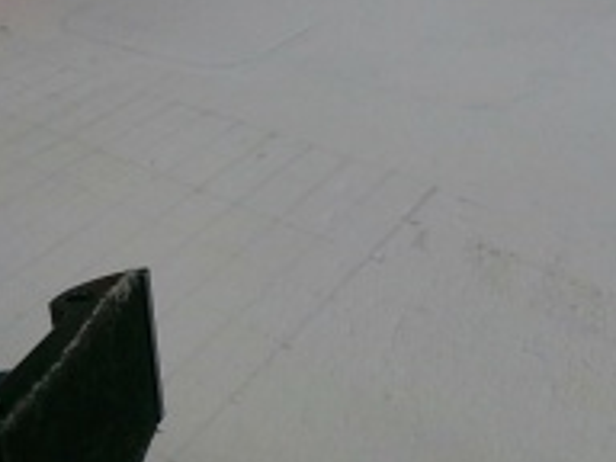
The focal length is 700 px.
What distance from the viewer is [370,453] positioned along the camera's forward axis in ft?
0.565

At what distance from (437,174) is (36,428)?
219mm

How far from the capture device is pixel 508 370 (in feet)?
0.623

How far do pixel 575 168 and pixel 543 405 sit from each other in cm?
12.0

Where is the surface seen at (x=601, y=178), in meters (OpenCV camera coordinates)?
(0.112, -0.020, 0.260)

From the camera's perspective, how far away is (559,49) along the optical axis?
352mm

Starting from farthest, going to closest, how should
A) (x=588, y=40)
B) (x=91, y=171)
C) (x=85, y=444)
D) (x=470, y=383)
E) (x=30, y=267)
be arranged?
(x=588, y=40) > (x=91, y=171) > (x=30, y=267) > (x=470, y=383) > (x=85, y=444)

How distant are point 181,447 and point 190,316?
4.9 cm

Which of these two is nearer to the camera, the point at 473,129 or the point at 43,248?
the point at 43,248

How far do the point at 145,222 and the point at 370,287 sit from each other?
0.089 metres

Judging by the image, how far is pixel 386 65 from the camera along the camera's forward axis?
34.9 centimetres

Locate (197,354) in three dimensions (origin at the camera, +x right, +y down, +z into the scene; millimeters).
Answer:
(-32, 36, 204)

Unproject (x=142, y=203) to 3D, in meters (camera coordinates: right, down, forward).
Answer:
(-0.062, -0.010, 0.267)

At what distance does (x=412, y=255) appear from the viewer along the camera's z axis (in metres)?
0.232

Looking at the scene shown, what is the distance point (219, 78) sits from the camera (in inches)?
13.77

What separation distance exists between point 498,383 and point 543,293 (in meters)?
0.041

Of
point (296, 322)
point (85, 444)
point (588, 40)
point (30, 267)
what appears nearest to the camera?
point (85, 444)

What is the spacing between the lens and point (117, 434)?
87 mm

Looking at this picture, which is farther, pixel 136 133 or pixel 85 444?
pixel 136 133

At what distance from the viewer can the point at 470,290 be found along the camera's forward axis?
0.217 metres

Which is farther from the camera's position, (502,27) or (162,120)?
(502,27)

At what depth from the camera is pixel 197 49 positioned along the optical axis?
38.0 centimetres

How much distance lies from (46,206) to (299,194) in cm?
9.6
